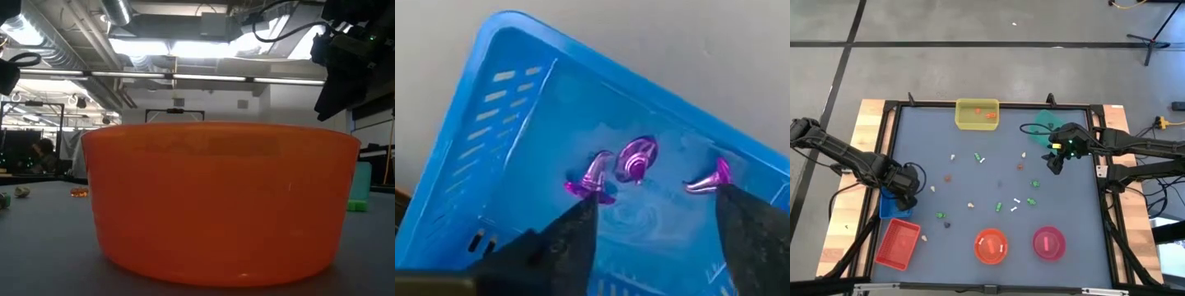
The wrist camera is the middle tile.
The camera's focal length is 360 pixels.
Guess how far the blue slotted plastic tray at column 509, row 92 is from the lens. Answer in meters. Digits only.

0.123

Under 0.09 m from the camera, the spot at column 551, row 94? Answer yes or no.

No

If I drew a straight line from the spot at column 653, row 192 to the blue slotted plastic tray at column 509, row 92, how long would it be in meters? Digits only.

0.083

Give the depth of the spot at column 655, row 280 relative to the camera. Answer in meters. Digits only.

0.186

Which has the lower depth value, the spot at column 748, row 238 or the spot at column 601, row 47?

spot at column 748, row 238

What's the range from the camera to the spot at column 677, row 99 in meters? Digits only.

0.094

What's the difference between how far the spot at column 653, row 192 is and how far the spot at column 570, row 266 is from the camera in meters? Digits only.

0.095

